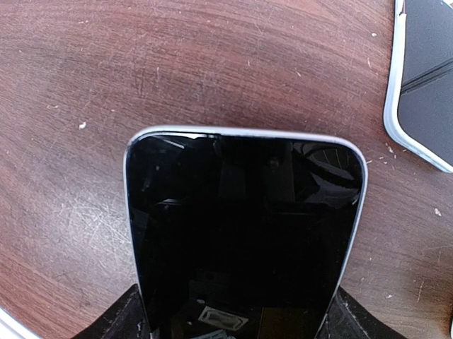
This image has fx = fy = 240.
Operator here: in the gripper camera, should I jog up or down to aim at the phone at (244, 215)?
up
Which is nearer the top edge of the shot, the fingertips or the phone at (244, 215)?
the phone at (244, 215)
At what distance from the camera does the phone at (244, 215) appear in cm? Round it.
8
